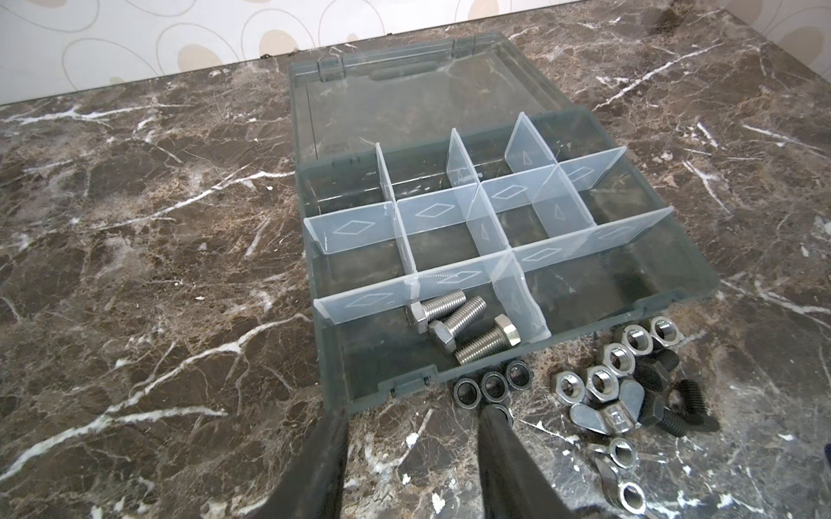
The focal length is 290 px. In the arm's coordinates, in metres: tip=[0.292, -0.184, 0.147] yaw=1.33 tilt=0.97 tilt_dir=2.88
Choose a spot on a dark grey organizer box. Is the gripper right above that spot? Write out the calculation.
Dark grey organizer box: at (517, 211)
Where the gripper would land: (406, 429)
Error right in the picture: about 0.115 m
Error up in the picture: about 0.183 m
Picture right, in the arm's axes = (cos(yaw), sin(yaw)) = (cos(1.33), sin(1.33)) = (0.238, 0.971)
Picture up, in the arm's axes = (-sin(yaw), cos(yaw)) = (-0.971, 0.238)
Move = error right * picture right + error up * picture up = 0.115 * (0.238, 0.971) + 0.183 * (-0.971, 0.238) = (-0.150, 0.155) m
Target = tip + move = (0.292, -0.184) + (-0.150, 0.155) = (0.142, -0.029) m
Distance to move = sqrt((-0.150)^2 + 0.155^2) = 0.216 m
Lined up (within 0.02 m)? 0.216 >= 0.02, so no
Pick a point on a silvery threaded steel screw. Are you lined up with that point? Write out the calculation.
Silvery threaded steel screw: at (422, 310)
Where the gripper would land: (406, 429)
Error right in the picture: about 0.012 m
Error up in the picture: about 0.076 m
Picture right, in the arm's axes = (cos(yaw), sin(yaw)) = (cos(1.33), sin(1.33)) = (0.238, 0.971)
Picture up, in the arm's axes = (-sin(yaw), cos(yaw)) = (-0.971, 0.238)
Move = error right * picture right + error up * picture up = 0.012 * (0.238, 0.971) + 0.076 * (-0.971, 0.238) = (-0.071, 0.030) m
Target = tip + move = (0.292, -0.184) + (-0.071, 0.030) = (0.221, -0.154) m
Distance to move = sqrt((-0.071)^2 + 0.030^2) = 0.077 m
Lined up (within 0.02 m)? 0.077 >= 0.02, so no
